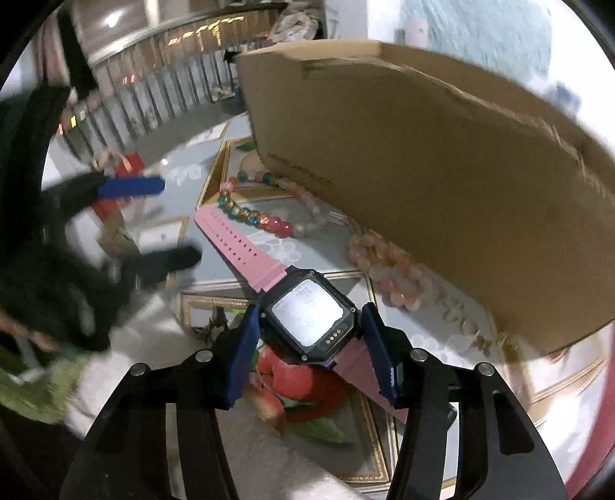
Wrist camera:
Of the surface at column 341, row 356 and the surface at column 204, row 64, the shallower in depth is the surface at column 341, row 356.
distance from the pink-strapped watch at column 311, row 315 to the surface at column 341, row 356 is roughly 2.4 cm
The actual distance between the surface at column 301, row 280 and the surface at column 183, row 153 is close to 21.2 cm.
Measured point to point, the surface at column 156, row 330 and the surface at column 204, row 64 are 260.5 cm apart.
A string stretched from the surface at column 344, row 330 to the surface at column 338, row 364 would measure 1.7 cm.
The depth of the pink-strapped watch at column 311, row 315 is 10.8 cm.
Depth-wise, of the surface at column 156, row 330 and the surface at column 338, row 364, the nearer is the surface at column 338, row 364.
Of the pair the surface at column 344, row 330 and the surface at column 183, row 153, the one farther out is the surface at column 183, row 153.
